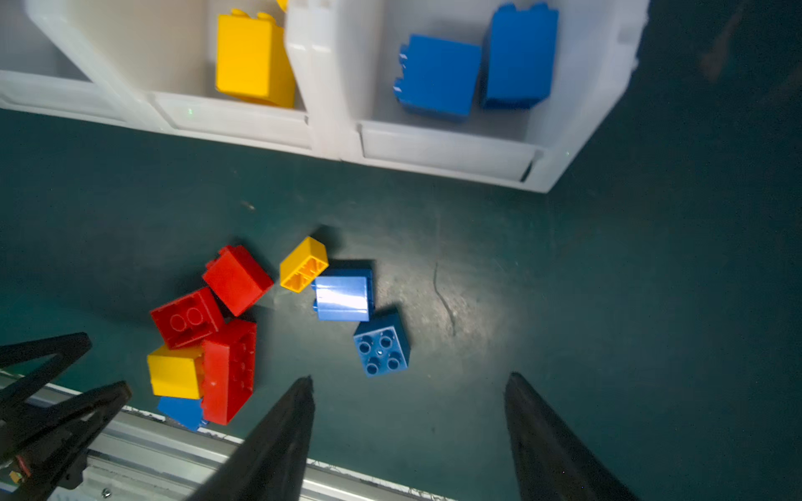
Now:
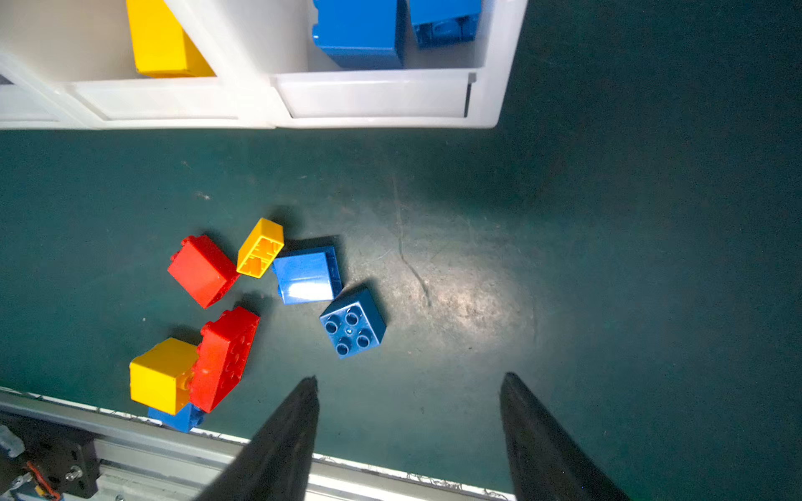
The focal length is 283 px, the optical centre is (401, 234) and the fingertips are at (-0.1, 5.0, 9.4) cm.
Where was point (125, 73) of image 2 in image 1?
[200, 87]
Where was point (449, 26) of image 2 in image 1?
[514, 100]
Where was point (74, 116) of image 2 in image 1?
[144, 120]
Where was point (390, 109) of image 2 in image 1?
[456, 165]
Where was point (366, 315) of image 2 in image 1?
[398, 339]
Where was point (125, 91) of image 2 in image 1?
[207, 108]
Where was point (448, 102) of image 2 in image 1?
[510, 168]
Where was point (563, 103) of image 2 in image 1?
[596, 174]
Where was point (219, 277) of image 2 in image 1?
[255, 287]
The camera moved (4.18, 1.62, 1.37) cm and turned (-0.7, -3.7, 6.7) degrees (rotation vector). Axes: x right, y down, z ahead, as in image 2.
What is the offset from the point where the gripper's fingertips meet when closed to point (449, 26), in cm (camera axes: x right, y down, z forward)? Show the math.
Match in image 1: (514, 100)
Lens distortion: small
With the camera's turn undone = (514, 100) rotated by (0.7, 3.7, -6.7) degrees = (519, 78)
Disparity in x = 519 - 449 = 70 px
Pixels from centre = 519 - 401 = 118 px
Depth = (focal length * move right - pixels from centre * move ahead) / disparity = (283 * 4.18 - 118 * 1.37) / 70 = (1182.94 - 161.66) / 70 = 1021.28 / 70 = 14.6 cm
Right of the camera ≈ 2.5 cm
Down from the camera ≈ -10.1 cm
From the fingertips = (right, down, depth) - fingertips = (2.5, -10.1, 14.6) - (-0.1, 5.0, 9.4) = (2.6, -15.1, 5.2) cm
If I closed now, would that point be between the fingertips? no
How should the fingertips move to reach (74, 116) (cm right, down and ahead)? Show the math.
Match in image 1: (144, 120)
Lens distortion: small
With the camera's turn undone = (144, 120) rotated by (0.7, 3.7, -6.7) degrees = (164, 151)
Disparity in x = 164 - 74 = 90 px
Pixels from centre = 164 - 401 = -237 px
Depth = (focal length * move right - pixels from centre * move ahead) / disparity = (283 * 4.18 - (-237) * 1.37) / 90 = (1182.94 - (-324.69)) / 90 = 1507.63 / 90 = 16.8 cm
Right of the camera ≈ -19.5 cm
Down from the camera ≈ -6.5 cm
From the fingertips = (right, down, depth) - fingertips = (-19.5, -6.5, 16.8) - (-0.1, 5.0, 9.4) = (-19.4, -11.5, 7.4) cm
If I closed now, would that point be between the fingertips? no
